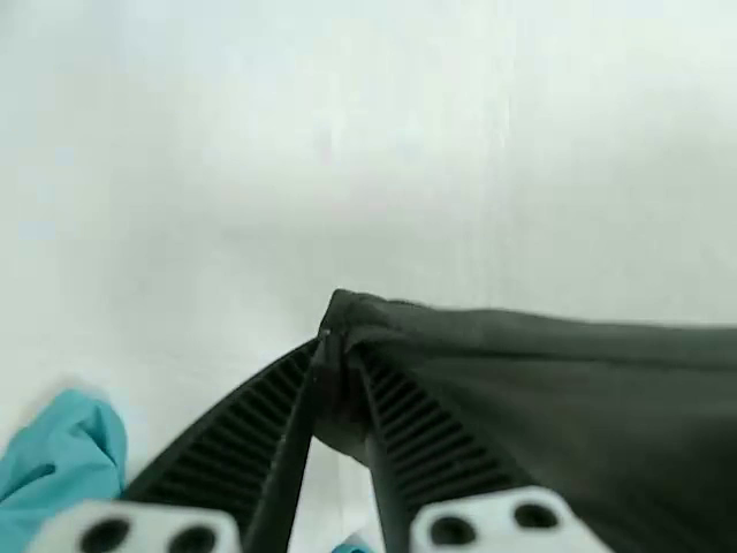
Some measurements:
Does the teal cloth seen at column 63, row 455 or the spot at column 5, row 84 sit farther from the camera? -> The spot at column 5, row 84
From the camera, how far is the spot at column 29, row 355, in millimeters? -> 366 mm
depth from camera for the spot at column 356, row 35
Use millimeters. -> 344 mm
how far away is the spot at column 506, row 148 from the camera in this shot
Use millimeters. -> 313 mm
